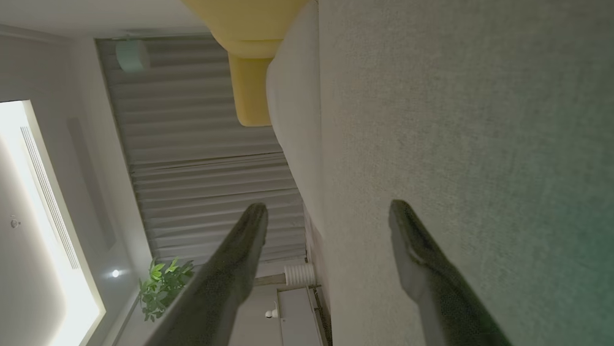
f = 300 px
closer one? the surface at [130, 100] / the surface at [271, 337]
surface at [271, 337]
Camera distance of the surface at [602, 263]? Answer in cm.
7
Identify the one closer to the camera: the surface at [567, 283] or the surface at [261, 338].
surface at [567, 283]
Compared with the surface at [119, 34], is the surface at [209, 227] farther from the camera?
yes
